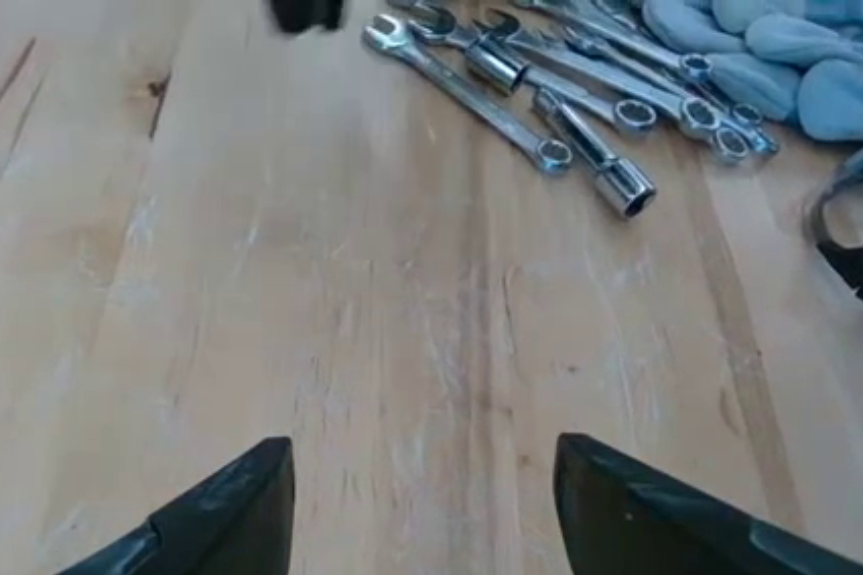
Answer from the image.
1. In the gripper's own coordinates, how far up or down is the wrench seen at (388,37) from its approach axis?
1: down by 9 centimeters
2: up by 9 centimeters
2
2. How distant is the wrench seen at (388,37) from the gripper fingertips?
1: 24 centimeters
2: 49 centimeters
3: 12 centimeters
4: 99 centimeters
1
